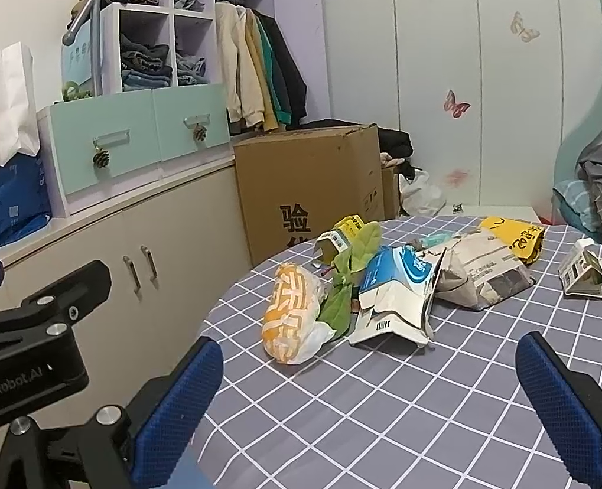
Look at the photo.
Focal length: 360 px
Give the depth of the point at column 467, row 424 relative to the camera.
Depth: 21.7 cm.

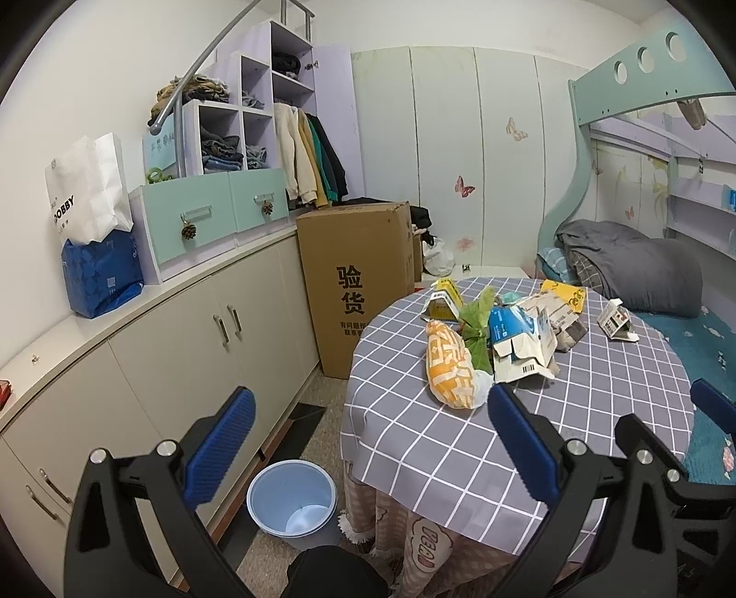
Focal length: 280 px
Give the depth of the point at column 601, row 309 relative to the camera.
Depth: 42.8 cm.

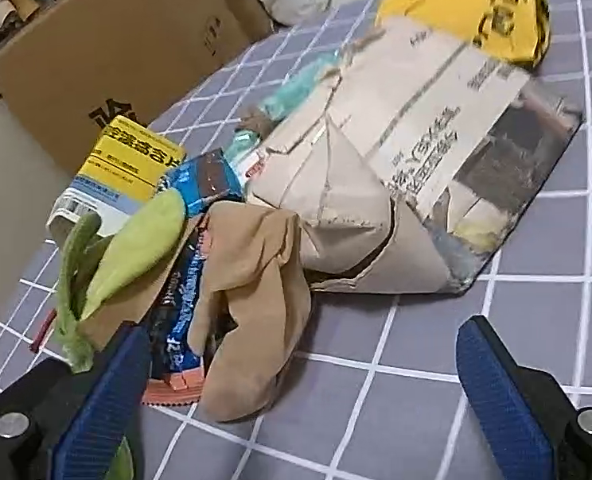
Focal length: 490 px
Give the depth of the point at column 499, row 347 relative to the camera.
Depth: 9.8 cm.

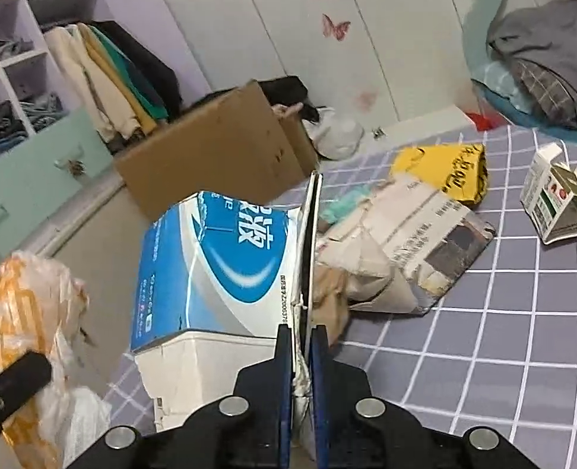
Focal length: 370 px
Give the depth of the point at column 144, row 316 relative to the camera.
Depth: 13.0 cm.

